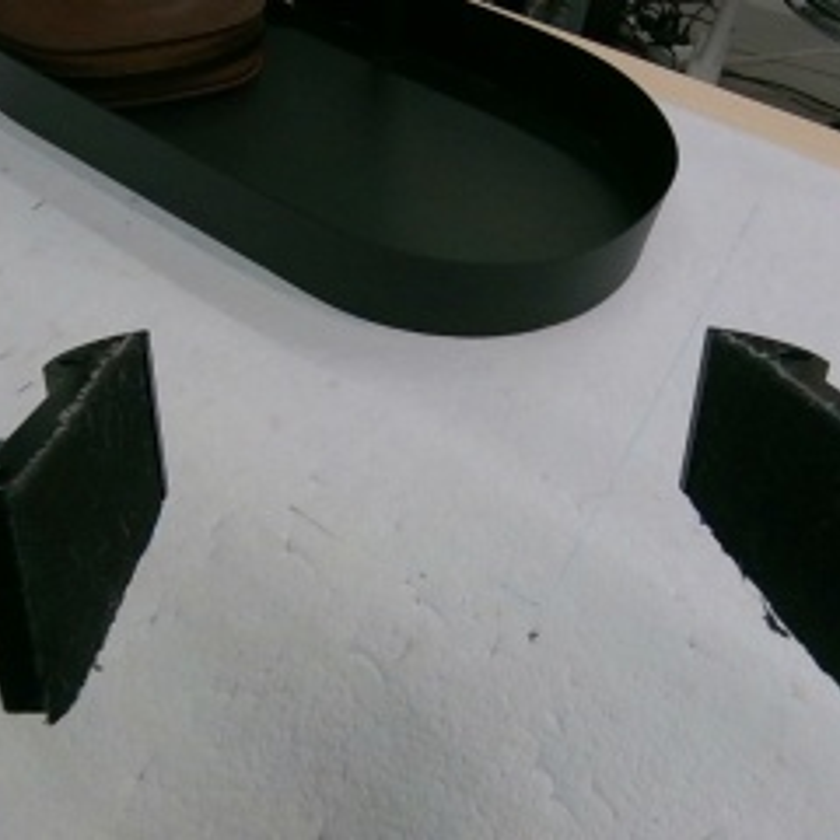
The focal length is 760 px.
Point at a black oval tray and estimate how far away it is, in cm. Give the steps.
Location: (432, 166)
Edge pixels: (99, 168), (673, 168)
Size in the image = 673 - 99 = 574 px
Real size ~ 20.2 cm
Depth = focal length * real size / size in the image = 760 * 20.2 / 574 = 26.7 cm
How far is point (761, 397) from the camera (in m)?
0.10
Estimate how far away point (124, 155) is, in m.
0.26
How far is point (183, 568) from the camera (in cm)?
18.1
